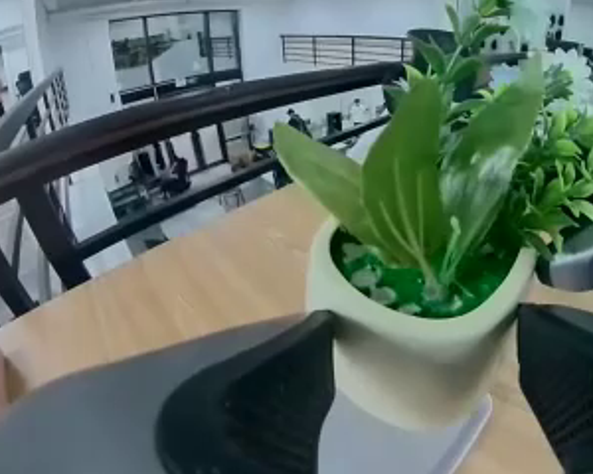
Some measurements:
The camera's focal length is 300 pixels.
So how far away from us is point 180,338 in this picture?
I'd estimate 0.50 m.

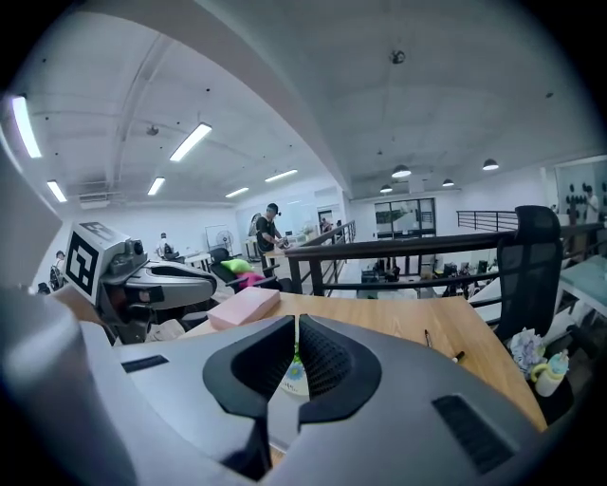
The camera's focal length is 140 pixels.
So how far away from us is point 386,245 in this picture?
I'd estimate 0.65 m.

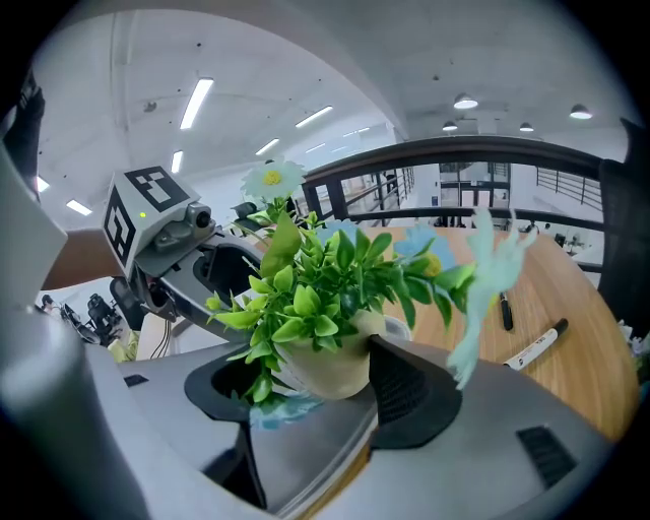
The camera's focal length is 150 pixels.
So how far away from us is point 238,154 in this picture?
I'd estimate 4.93 m.

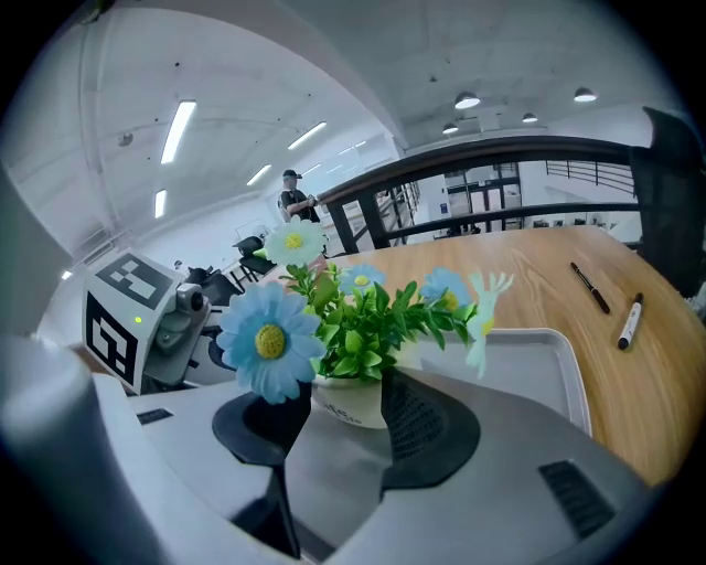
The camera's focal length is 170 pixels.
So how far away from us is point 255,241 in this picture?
I'd estimate 1.47 m.

